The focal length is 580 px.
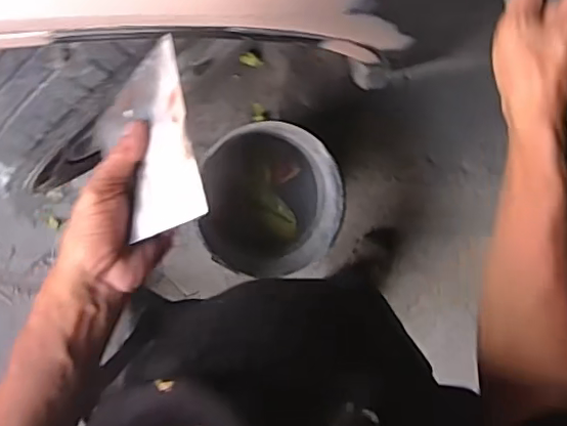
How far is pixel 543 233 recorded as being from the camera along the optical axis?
0.425m

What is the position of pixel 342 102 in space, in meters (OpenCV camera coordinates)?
(0.145, -0.270, 1.414)

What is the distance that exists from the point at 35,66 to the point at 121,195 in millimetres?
402

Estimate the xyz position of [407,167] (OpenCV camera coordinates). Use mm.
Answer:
(304, -111, 1407)

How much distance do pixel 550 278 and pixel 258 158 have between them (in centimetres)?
90.6

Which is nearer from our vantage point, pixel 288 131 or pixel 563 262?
pixel 563 262

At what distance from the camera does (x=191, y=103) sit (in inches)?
53.52

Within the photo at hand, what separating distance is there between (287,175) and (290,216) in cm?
9.6

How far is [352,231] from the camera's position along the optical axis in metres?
1.493

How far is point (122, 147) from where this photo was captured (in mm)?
416

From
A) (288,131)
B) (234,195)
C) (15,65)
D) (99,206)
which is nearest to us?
(99,206)

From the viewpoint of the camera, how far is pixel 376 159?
4.697 ft

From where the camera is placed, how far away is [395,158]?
4.635 feet

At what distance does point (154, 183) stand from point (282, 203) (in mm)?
905

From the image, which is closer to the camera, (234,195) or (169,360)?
(169,360)

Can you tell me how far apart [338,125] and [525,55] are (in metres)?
1.033

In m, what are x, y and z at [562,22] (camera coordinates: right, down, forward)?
(0.194, -0.133, 0.400)

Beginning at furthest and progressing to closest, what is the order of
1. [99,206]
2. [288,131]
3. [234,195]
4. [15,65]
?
[234,195] > [288,131] > [15,65] > [99,206]

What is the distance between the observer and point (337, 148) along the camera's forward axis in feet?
4.775

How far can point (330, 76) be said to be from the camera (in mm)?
1400

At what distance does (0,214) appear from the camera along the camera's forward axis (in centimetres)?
135.2

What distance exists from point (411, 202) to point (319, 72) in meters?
0.391

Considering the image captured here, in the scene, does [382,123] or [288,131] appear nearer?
[288,131]
